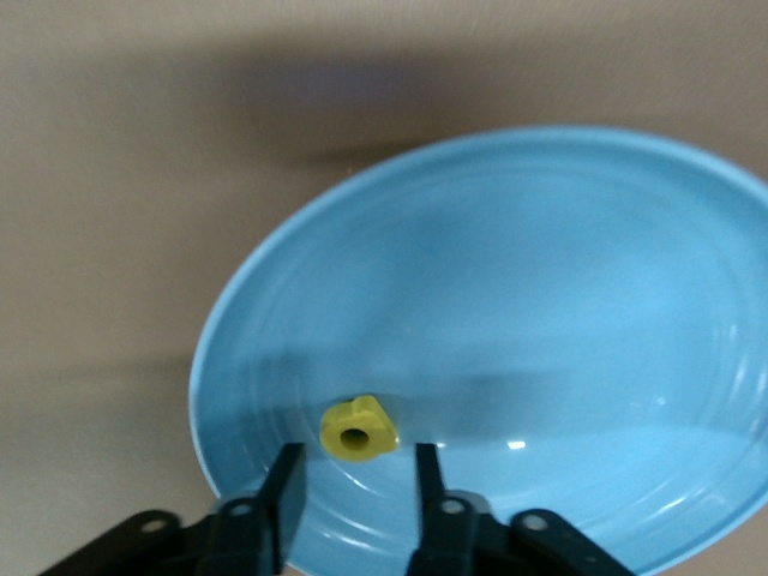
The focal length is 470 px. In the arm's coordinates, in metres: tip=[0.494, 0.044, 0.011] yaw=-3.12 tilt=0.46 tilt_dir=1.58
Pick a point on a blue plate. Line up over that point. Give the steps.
Blue plate: pixel (543, 294)
Spot straight below the gripper: (358, 463)
Gap right in the image ~ 0.058 m
Gap up in the image ~ 0.064 m
Image right, in the arm's axes = (cos(yaw), sin(yaw)) = (cos(-3.12), sin(-3.12)) = (-1.000, -0.022)
Image up, in the arm's axes = (-sin(yaw), cos(yaw)) = (0.022, -1.000)
Move = gap right * image right + gap up * image up = 0.058 * (-1.000, -0.022) + 0.064 * (0.022, -1.000) = (-0.057, -0.065) m
New position = tip + move = (0.494, 0.044) + (-0.057, -0.065) = (0.437, -0.021) m
Distance to move = sqrt((-0.057)**2 + (-0.065)**2) = 0.086 m
Lined up to begin with (within 0.02 m)? 0.086 >= 0.02, so no
